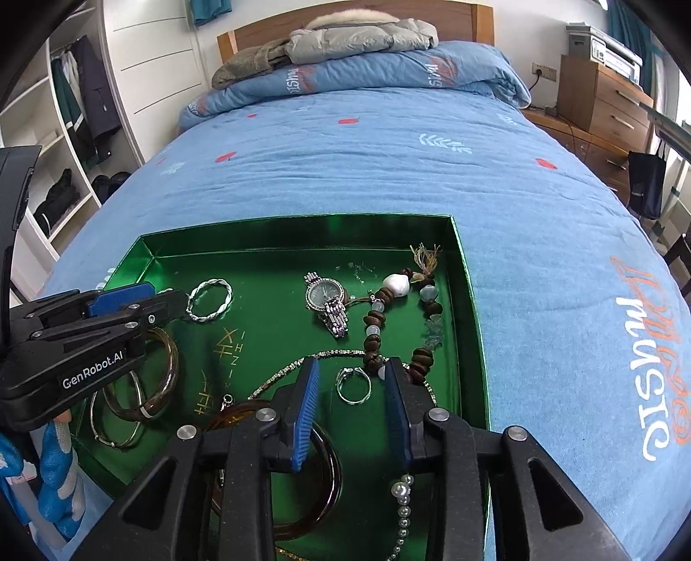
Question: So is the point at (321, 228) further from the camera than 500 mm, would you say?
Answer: No.

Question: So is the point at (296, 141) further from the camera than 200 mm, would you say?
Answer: Yes.

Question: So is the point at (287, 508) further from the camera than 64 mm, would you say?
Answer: Yes.

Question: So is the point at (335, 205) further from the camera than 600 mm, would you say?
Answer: No.

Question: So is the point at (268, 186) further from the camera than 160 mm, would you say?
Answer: Yes.

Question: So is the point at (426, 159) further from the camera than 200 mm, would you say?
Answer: Yes.

